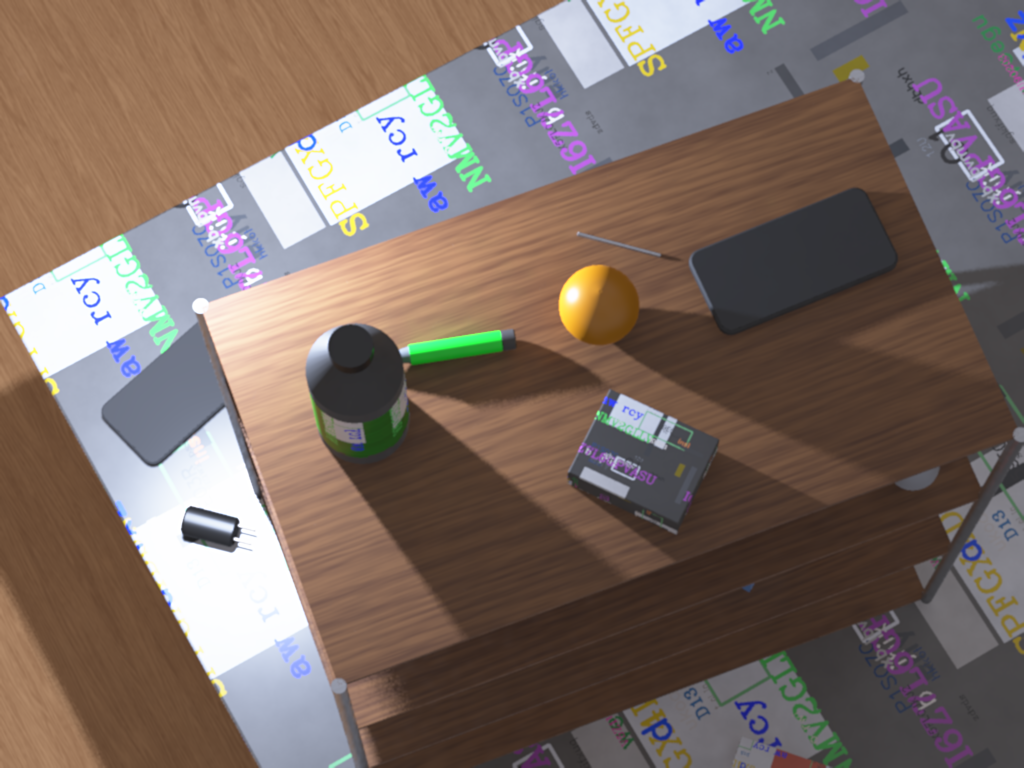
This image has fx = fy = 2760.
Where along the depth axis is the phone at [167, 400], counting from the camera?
2.5 m
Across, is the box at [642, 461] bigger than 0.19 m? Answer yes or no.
no
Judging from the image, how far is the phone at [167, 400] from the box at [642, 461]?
0.7 m
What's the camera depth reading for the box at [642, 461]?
1.9 m
